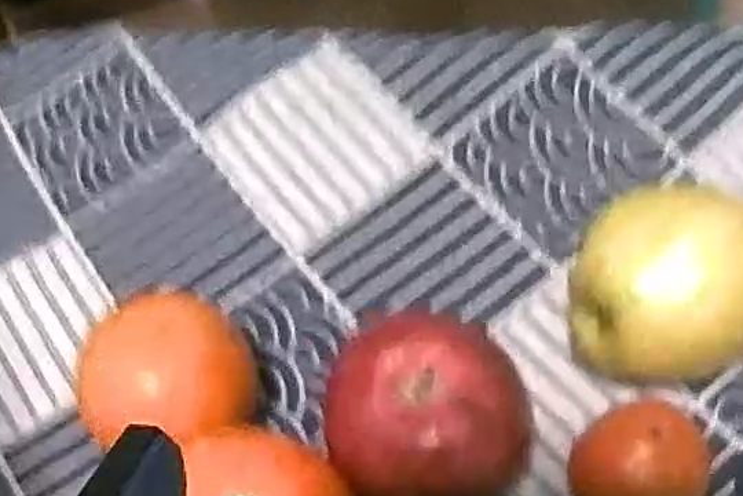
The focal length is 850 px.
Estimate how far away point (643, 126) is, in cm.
35.6
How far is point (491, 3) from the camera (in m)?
0.55
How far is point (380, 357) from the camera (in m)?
0.26
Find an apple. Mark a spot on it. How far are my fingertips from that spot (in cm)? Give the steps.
Where the fingertips would meet: at (466, 456), depth ≈ 12.9 cm
Apple: at (429, 422), depth ≈ 24.6 cm
Forward = object depth − fingertip depth = 24.6 − 12.9 = 11.7 cm
Right of the fingertips ≈ -1.0 cm
Down from the fingertips ≈ 2.2 cm
Straight-line distance = √(forward² + right² + down²) = √(11.7² + (-1.0)² + 2.2²) = 11.9 cm
